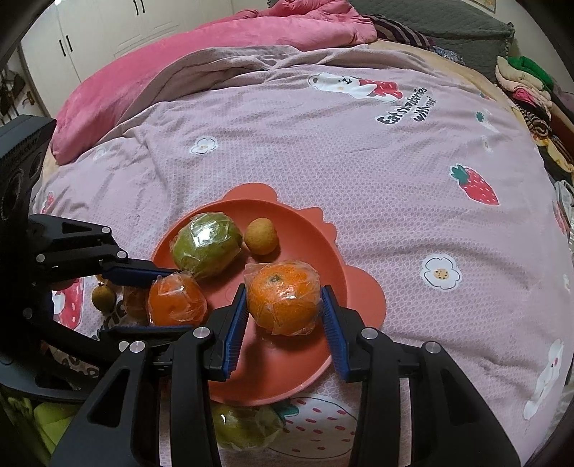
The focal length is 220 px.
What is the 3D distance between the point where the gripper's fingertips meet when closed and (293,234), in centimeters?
5.1

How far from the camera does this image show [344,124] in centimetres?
23.6

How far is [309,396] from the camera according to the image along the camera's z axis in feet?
0.36

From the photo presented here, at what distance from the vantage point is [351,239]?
16.1cm

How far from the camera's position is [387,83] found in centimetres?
31.8

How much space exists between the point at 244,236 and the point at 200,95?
323 mm

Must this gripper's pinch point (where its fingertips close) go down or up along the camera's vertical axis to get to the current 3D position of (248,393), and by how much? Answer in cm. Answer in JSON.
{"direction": "down", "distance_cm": 5.0}

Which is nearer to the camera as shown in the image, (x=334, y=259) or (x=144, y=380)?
(x=144, y=380)

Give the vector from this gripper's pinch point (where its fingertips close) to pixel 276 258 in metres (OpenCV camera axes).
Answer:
(-0.008, -0.020, 0.035)

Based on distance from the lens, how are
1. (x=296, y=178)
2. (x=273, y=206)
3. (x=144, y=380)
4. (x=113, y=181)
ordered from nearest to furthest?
1. (x=144, y=380)
2. (x=273, y=206)
3. (x=296, y=178)
4. (x=113, y=181)

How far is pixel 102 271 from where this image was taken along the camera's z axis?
0.10m

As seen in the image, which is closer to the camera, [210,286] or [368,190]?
[210,286]

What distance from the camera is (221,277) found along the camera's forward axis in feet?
0.52

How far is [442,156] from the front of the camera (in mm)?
204

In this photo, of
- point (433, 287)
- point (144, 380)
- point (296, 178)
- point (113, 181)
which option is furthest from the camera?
point (113, 181)

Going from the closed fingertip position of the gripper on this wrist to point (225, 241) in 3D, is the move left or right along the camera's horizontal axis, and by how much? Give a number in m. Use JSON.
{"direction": "left", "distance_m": 0.041}

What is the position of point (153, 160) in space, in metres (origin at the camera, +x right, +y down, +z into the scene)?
(-0.160, -0.093, 0.223)

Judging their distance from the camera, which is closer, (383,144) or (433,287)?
(433,287)

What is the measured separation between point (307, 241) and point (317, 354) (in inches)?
3.02

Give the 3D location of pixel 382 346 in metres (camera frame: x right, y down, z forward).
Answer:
(0.035, 0.040, 0.067)

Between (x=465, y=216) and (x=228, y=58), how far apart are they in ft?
1.48

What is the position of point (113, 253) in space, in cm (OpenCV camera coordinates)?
(-11.3, 1.1, 11.2)

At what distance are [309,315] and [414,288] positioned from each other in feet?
0.29

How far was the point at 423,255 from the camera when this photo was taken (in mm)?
144

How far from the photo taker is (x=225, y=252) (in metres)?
0.15

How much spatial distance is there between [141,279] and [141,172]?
0.620 feet

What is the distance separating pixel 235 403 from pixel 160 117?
392 millimetres
